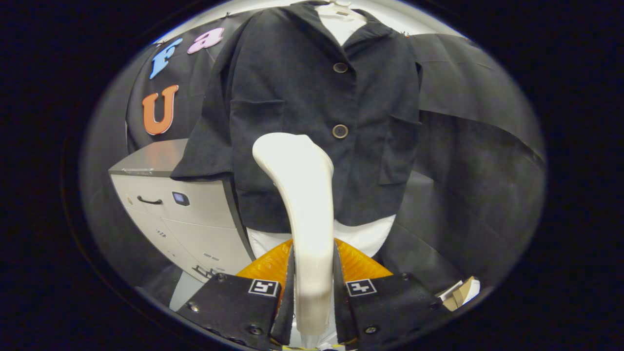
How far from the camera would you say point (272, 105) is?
192 millimetres

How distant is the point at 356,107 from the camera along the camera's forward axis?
222 millimetres

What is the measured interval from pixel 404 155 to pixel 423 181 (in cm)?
66.8

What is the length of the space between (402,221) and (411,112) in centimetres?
88.8

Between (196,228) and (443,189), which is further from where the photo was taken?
(443,189)

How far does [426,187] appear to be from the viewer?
0.73m

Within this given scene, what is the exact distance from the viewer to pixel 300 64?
0.18 m

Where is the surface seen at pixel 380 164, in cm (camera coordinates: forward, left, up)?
(26.1, -11.3, 2.8)

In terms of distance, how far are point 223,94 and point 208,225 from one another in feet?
1.10

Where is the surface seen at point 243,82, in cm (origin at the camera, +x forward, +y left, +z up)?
(17.3, 11.0, 16.5)

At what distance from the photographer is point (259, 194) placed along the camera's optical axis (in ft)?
0.76

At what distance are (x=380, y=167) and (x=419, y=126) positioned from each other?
13.0cm

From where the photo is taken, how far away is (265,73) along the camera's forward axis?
174 millimetres

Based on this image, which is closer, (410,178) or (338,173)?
(338,173)

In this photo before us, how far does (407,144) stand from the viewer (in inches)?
10.16

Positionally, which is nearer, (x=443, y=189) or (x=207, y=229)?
(x=207, y=229)

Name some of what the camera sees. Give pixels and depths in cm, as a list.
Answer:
- white garment steamer [302, 195]: 11.9 cm
- dark jacket [293, 107]: 20.4 cm

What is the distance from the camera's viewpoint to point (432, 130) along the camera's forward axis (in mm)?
644
